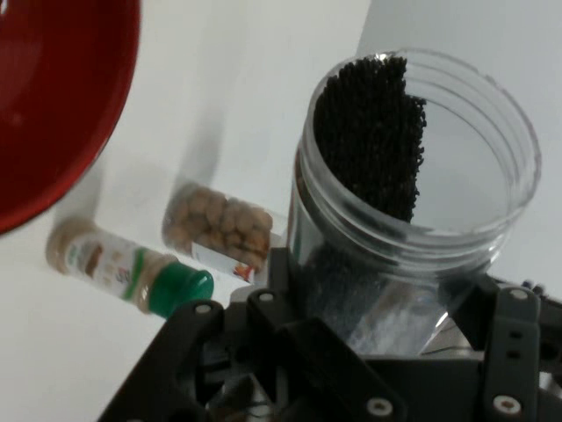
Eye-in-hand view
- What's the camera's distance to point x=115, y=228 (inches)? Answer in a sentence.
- Relative to the camera, point x=115, y=228 sits at a depth of 15.3 in.
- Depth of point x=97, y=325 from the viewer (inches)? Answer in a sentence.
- From the lens, point x=97, y=325 is about 16.0 in away.
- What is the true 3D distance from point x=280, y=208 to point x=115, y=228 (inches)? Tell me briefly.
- Straight-line distance, point x=280, y=208 to point x=115, y=228: 13.0 in.
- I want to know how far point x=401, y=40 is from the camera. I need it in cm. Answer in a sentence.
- Relative to the camera, point x=401, y=40 sits at a depth of 83.0 cm.
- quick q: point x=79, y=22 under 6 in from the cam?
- no
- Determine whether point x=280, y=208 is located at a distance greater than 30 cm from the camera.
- yes
